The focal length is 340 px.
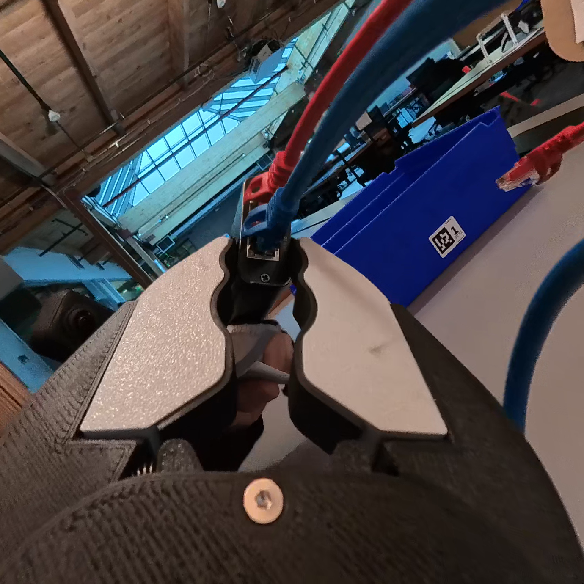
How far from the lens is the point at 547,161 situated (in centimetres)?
16.9

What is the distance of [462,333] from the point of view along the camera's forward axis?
304 millimetres

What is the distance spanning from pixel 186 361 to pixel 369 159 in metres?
3.915

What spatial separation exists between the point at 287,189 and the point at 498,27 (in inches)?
87.94

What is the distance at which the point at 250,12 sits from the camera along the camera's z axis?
176.51 inches

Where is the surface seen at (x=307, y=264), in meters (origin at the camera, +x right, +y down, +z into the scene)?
(0.004, -0.010, 0.111)

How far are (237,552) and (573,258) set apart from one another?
0.088m

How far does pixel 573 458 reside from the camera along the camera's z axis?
7.17 inches

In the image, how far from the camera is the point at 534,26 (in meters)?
1.694

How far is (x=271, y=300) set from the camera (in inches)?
5.96

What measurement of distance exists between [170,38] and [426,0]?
547.6 cm

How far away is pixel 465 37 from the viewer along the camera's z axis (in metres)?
1.705

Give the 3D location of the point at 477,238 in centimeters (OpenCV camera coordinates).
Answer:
(21.1, -6.7, 41.3)

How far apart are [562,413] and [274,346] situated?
0.541 feet

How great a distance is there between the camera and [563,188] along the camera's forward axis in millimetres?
378

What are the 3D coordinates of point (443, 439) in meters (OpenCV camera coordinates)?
(0.027, 0.026, 0.068)

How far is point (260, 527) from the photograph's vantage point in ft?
0.165
